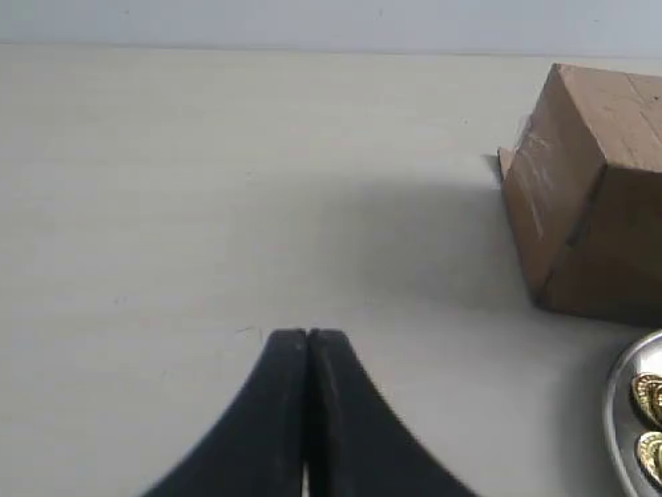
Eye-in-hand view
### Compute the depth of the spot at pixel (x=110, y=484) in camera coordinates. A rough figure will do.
about 0.28 m

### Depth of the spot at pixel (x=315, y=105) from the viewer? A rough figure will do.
about 0.57 m

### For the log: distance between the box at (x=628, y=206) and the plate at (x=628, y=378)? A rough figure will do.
about 0.09 m

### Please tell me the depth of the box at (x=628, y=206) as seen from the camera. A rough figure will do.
about 0.34 m

